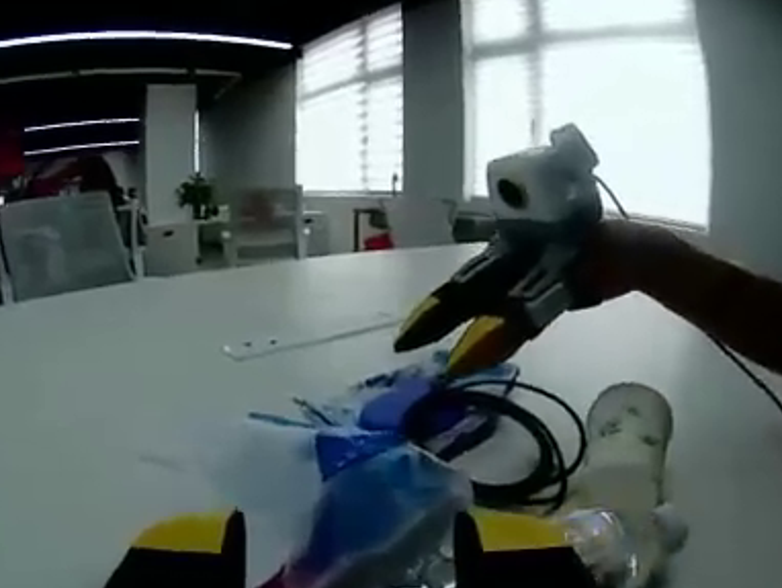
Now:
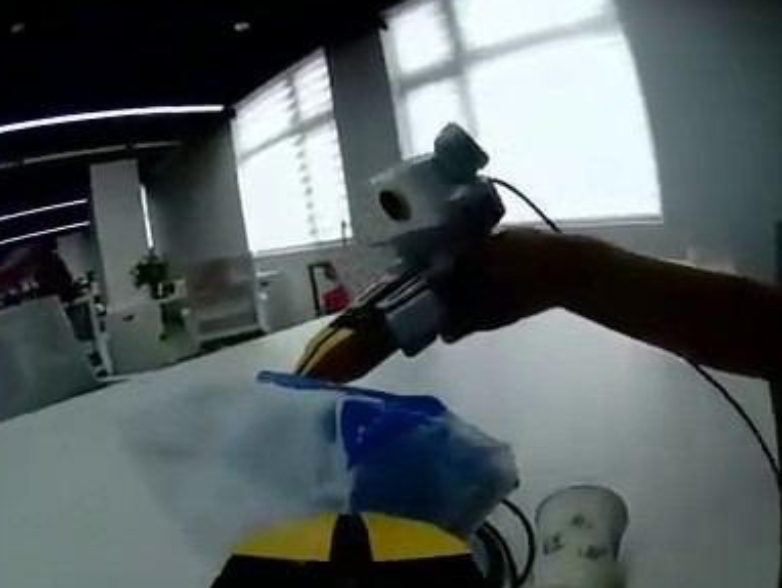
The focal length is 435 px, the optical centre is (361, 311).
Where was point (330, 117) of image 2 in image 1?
[398, 72]
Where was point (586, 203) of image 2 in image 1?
[645, 202]
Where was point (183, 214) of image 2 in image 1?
[234, 143]
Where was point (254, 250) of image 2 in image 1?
[302, 188]
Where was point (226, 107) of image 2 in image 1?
[294, 46]
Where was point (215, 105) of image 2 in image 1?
[283, 43]
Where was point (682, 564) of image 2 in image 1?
[714, 491]
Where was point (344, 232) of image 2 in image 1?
[395, 185]
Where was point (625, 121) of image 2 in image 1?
[687, 127]
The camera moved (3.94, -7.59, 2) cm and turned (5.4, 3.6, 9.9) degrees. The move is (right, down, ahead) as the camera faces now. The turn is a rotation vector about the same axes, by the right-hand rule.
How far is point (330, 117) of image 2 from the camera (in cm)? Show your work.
In image 1: (398, 72)
Lens distortion: too large to triangulate
Estimated depth ≈ 354.2 cm
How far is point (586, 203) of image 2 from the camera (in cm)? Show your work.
In image 1: (645, 202)
Lens distortion: too large to triangulate
Estimated depth ≈ 220.2 cm
